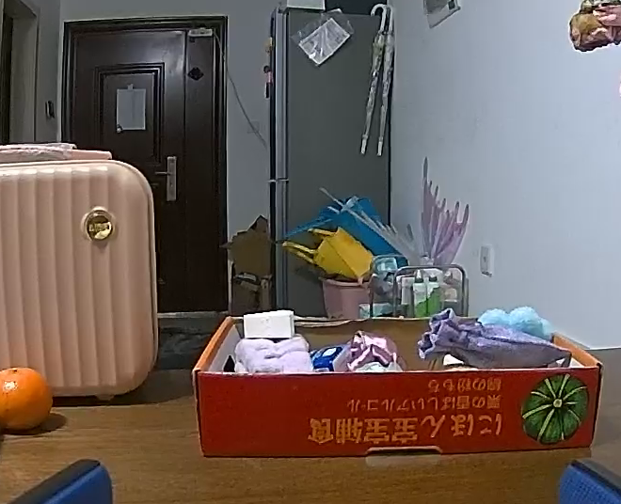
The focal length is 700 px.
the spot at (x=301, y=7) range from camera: 3.15 metres
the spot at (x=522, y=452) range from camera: 0.52 metres
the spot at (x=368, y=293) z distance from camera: 2.67 metres
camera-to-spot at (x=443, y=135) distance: 2.53 metres
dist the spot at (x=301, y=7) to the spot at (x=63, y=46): 2.25 metres
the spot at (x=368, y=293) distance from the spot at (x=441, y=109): 0.75 metres
